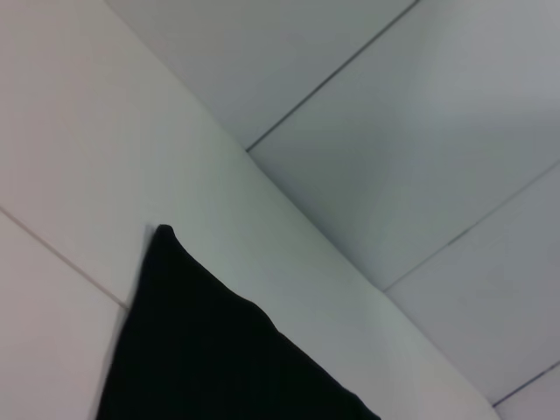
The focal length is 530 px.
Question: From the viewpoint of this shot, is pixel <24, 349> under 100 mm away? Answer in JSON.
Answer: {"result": false}

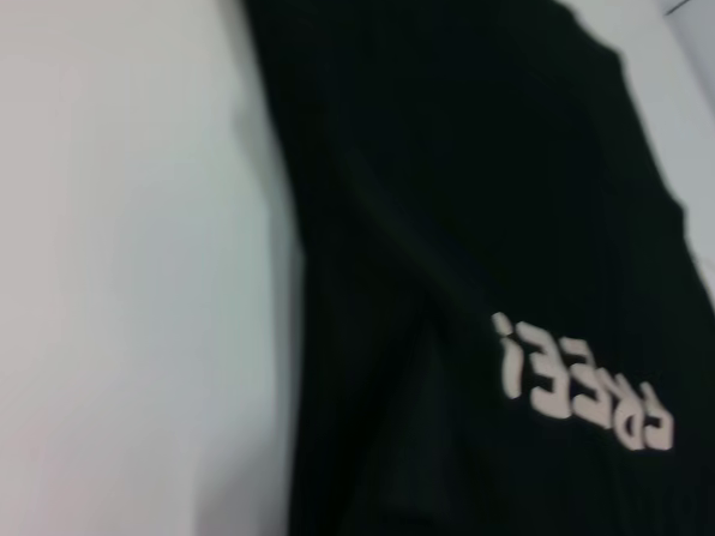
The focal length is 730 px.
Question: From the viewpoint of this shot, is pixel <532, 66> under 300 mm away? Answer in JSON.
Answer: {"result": false}

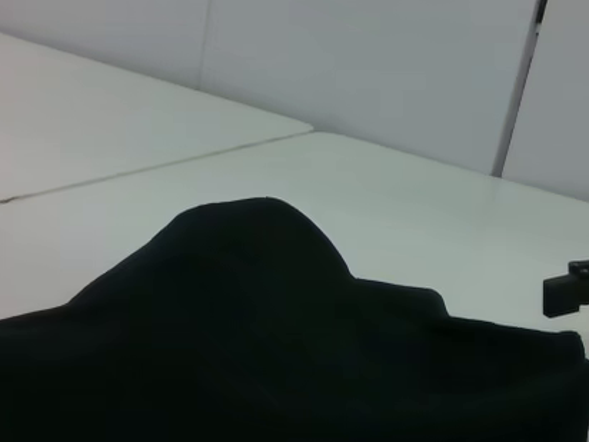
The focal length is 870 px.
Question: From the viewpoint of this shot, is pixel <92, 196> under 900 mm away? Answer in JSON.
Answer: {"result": true}

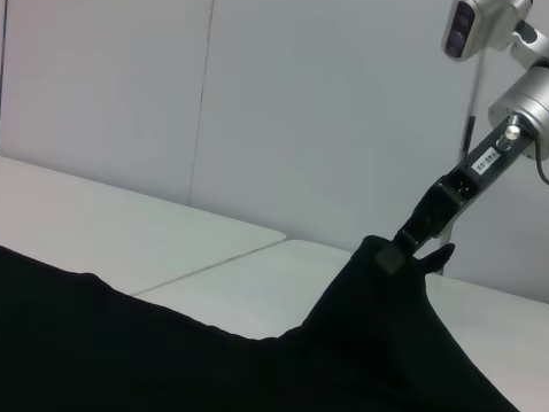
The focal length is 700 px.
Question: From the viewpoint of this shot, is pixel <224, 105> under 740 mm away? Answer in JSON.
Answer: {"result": false}

